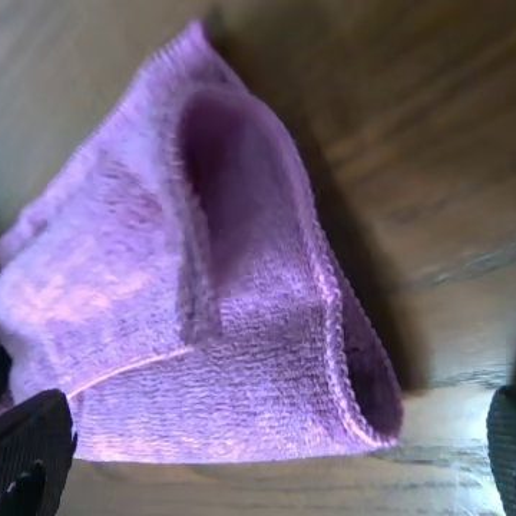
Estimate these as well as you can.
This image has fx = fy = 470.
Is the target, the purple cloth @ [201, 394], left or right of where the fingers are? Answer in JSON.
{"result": "left"}
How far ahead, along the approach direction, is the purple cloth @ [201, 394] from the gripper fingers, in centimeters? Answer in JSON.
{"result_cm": 4}
